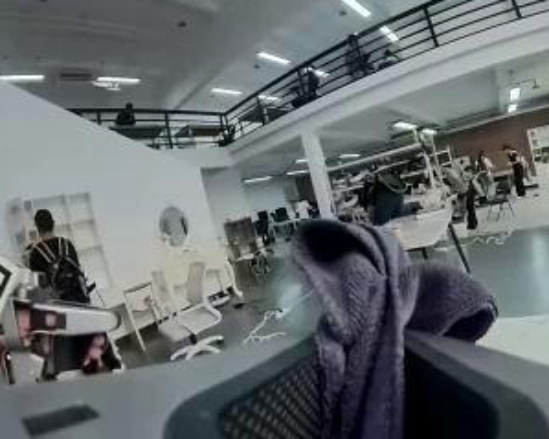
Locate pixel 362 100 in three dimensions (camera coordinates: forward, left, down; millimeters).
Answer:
(4049, -1338, -1941)

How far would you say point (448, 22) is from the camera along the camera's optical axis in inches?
115.88

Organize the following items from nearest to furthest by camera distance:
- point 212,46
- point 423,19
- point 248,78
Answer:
point 423,19 < point 212,46 < point 248,78

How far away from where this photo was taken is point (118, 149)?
3760 mm

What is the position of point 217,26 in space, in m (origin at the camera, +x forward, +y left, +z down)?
(6.207, 1.678, -4.665)

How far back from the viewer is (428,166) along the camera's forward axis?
11.898 feet

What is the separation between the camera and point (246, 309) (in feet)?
11.903

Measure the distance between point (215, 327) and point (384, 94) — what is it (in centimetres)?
398.7

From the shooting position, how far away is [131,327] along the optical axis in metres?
3.396

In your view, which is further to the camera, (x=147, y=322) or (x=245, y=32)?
(x=245, y=32)

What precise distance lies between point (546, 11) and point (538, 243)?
3.027 meters

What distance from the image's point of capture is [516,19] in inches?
85.12

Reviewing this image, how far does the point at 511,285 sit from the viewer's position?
1758 millimetres

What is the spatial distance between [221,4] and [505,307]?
753.7 cm

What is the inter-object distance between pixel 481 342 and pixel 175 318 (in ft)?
8.279

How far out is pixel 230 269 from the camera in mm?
4390

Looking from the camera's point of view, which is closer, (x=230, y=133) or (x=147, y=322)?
(x=147, y=322)
